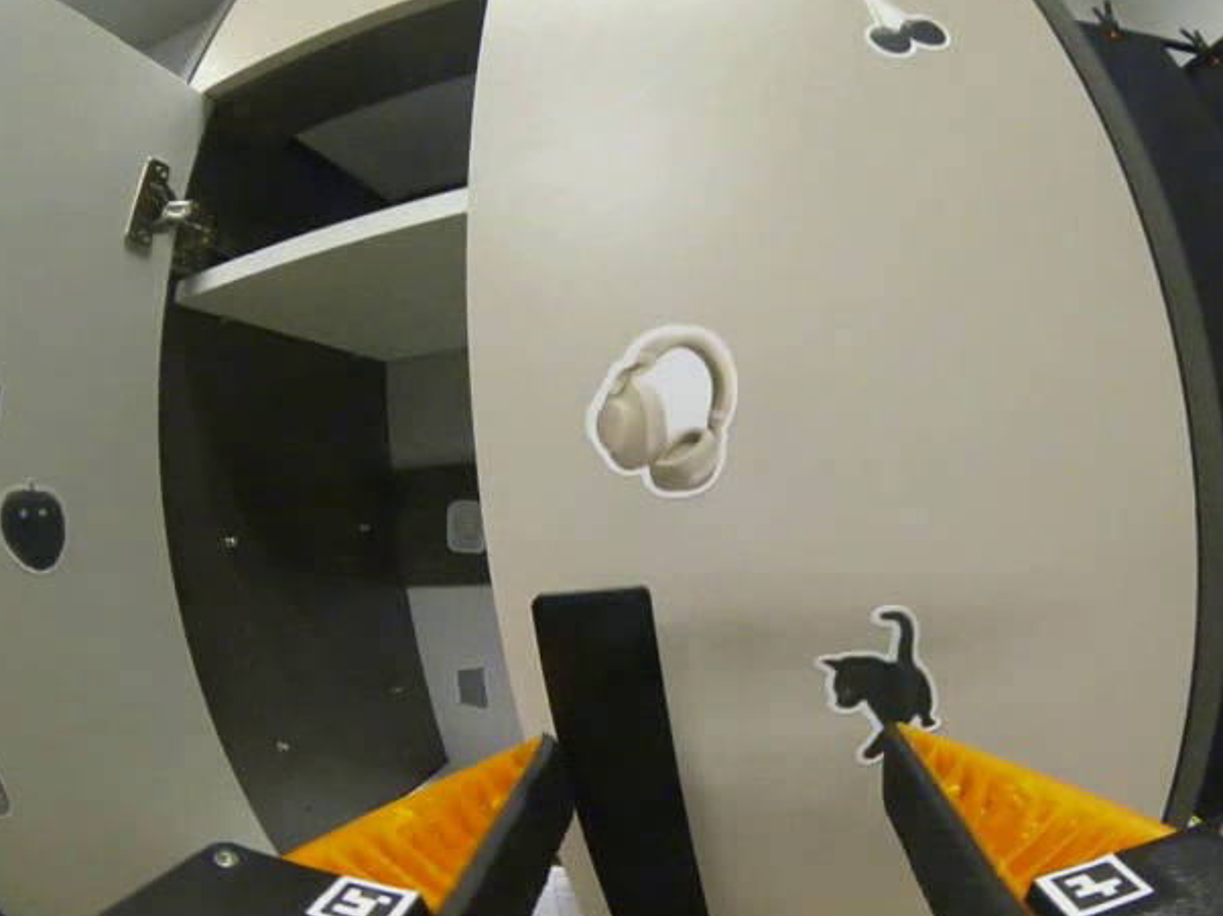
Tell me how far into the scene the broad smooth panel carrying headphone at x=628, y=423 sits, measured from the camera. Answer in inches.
The depth is 7.7 inches.
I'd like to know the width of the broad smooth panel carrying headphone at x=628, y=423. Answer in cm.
4.0 centimetres or so.
